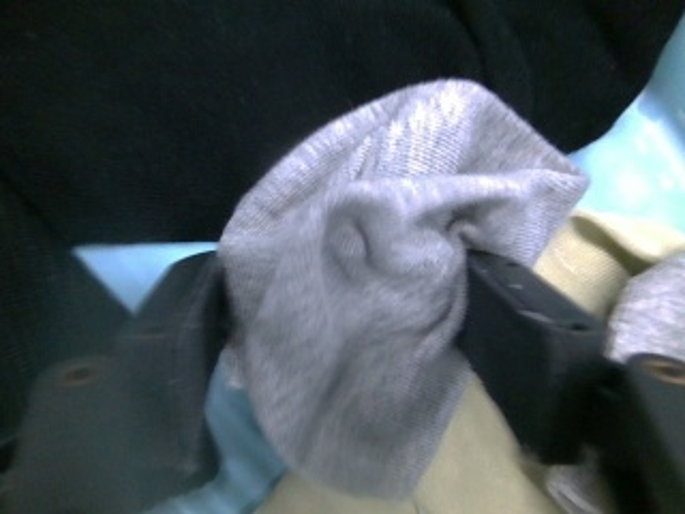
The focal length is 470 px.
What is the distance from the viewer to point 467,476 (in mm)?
123

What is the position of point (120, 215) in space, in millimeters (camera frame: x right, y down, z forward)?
(-58, -11, 117)

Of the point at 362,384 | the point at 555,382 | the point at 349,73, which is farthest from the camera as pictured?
the point at 349,73

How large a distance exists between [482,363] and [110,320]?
0.288 feet

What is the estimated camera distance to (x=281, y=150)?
0.380ft

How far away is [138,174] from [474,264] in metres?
0.084

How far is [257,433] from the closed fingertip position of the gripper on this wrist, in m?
0.050

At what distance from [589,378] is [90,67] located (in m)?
0.124

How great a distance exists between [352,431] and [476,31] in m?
0.092

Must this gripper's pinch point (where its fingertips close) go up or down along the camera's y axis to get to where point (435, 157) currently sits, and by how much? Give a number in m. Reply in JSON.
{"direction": "up", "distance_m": 0.025}

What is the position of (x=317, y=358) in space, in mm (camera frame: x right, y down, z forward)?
(-5, 19, 86)

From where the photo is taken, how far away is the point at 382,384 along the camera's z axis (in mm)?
91

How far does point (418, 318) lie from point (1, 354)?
88mm

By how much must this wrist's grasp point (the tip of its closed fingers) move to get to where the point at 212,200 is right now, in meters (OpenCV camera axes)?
(-0.032, -0.021, 0.007)

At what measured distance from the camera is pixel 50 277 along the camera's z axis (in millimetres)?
106

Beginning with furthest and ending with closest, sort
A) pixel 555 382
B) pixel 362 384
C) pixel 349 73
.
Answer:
pixel 349 73, pixel 362 384, pixel 555 382

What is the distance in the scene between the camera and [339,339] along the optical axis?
3.42 inches

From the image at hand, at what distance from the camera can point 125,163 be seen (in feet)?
0.375

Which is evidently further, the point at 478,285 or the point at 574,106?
the point at 574,106

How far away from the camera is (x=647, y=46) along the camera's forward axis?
12.0 centimetres

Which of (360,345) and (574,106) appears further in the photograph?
(574,106)

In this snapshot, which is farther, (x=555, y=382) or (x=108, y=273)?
(x=108, y=273)

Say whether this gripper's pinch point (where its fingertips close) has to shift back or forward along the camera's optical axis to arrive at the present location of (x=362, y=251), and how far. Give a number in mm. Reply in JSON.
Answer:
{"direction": "back", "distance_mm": 27}

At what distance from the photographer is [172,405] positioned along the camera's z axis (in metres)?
0.064

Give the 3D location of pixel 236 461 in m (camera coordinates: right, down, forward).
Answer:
(-0.030, 0.057, 0.127)

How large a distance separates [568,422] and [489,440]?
0.060 metres

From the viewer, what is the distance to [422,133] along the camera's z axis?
3.51 inches
